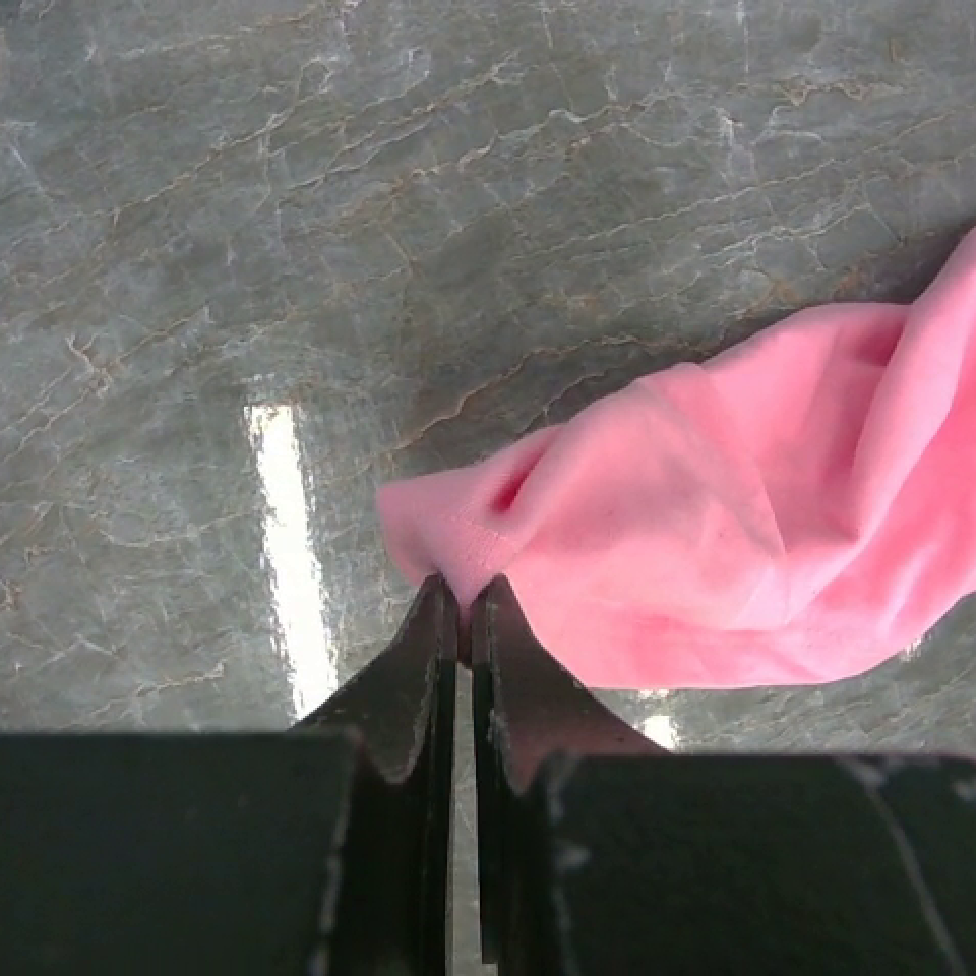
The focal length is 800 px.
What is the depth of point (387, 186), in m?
0.284
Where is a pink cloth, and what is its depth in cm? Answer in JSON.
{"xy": [761, 517], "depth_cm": 25.7}
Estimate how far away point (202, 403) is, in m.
0.289
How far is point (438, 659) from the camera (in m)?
0.101
